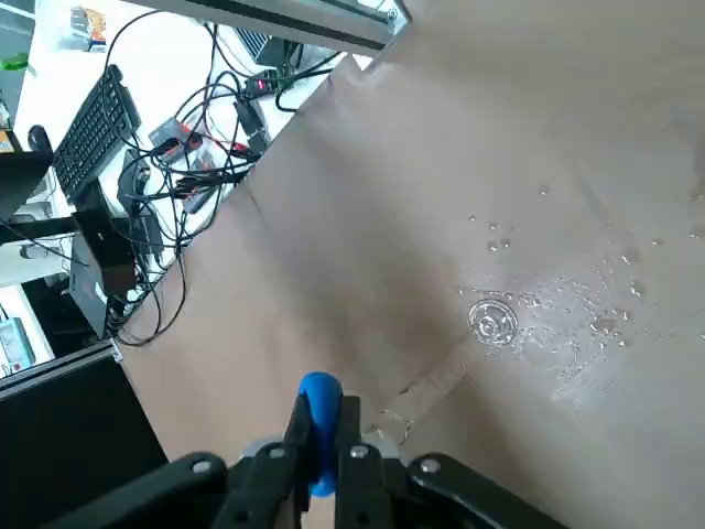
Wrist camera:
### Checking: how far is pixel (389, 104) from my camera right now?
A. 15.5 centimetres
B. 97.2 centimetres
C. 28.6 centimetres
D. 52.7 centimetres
D

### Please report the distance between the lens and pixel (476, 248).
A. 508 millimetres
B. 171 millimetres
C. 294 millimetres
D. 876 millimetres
A

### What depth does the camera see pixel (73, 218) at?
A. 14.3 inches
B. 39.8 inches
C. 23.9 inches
B

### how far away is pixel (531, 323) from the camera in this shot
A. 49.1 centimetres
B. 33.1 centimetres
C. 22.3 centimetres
A

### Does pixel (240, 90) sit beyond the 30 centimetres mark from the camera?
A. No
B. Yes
B

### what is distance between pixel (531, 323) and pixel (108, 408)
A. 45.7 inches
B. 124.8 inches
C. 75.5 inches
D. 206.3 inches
A

